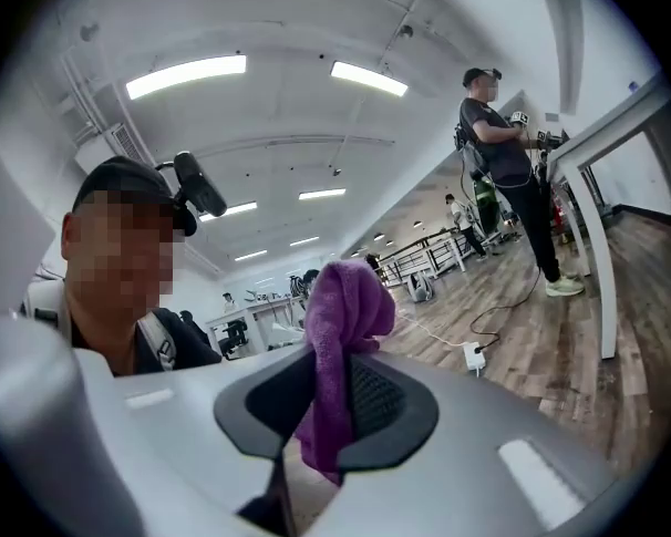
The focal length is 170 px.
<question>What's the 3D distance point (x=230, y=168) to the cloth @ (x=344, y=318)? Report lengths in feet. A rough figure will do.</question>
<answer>13 ft</answer>
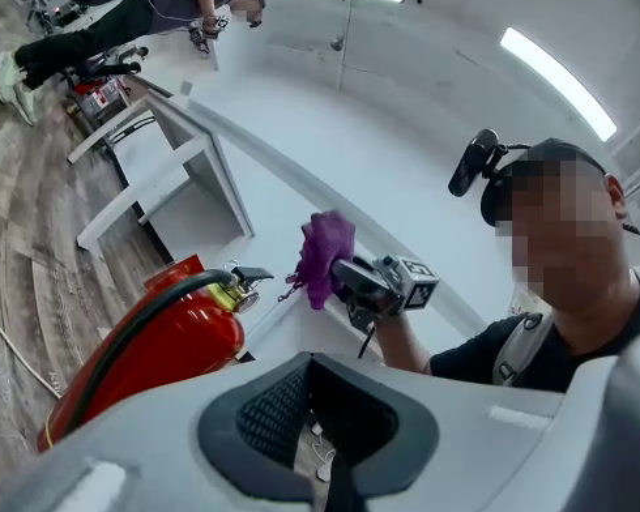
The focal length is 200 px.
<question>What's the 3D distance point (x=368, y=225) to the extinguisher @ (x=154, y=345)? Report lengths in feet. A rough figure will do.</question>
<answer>5 ft</answer>
